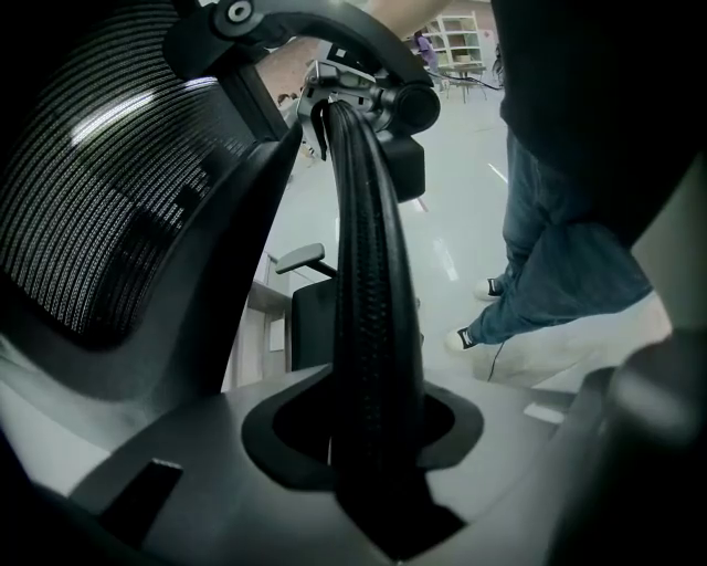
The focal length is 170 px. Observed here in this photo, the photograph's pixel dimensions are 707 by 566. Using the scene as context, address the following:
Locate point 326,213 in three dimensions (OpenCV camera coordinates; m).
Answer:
(-0.344, -0.821, 1.881)

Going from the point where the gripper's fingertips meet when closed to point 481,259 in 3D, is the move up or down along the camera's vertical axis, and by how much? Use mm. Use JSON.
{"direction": "up", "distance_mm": 213}

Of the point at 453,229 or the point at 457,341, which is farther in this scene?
the point at 453,229

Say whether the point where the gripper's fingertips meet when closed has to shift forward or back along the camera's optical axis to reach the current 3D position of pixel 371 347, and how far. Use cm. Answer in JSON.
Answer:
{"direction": "back", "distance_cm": 4.9}

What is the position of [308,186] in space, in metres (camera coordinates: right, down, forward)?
(-0.742, -1.539, 2.387)

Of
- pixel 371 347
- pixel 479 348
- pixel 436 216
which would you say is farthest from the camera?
pixel 436 216

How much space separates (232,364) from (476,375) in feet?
3.85

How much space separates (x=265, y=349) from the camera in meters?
0.99

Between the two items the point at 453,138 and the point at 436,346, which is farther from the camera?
the point at 453,138

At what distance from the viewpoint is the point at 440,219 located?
1.22m

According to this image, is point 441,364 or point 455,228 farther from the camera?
point 455,228

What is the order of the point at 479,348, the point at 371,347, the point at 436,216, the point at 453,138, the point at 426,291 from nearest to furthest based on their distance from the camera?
the point at 371,347 < the point at 479,348 < the point at 426,291 < the point at 436,216 < the point at 453,138

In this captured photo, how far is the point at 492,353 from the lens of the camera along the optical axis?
729 mm

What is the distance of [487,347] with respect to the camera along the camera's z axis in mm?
754

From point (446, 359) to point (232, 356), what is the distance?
107.0cm

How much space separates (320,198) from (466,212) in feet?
5.71

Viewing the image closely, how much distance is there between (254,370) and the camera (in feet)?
2.90

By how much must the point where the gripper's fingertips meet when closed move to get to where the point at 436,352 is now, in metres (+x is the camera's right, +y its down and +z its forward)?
(0.468, 0.352, 0.769)

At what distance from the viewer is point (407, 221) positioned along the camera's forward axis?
1356mm

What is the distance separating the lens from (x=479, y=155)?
4.194 feet

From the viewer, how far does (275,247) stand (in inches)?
81.05

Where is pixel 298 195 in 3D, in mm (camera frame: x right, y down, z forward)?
(-901, -1399, 2402)

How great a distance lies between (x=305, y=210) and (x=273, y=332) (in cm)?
170.6

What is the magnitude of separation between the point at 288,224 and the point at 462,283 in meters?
2.15

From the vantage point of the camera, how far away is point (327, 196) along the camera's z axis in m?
2.02

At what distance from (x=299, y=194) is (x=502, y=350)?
299.1cm

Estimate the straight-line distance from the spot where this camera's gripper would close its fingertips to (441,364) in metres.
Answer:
0.97
